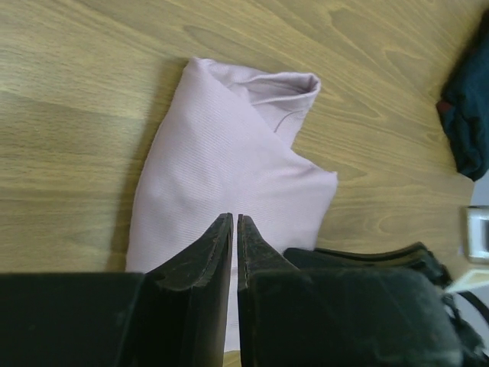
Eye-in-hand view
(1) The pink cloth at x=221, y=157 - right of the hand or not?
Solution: Nope
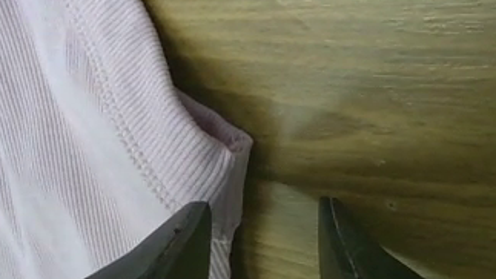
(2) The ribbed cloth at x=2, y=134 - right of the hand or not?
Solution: Nope
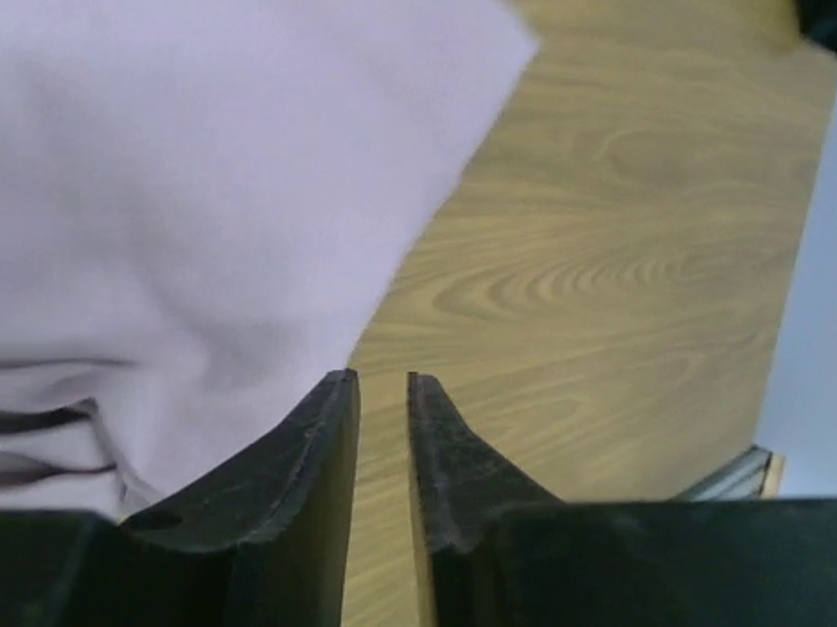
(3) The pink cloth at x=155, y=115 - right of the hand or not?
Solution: Nope
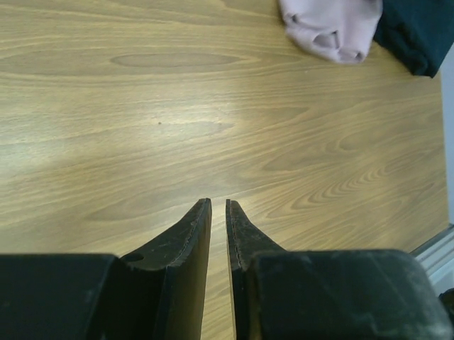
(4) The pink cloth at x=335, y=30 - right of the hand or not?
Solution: Yep
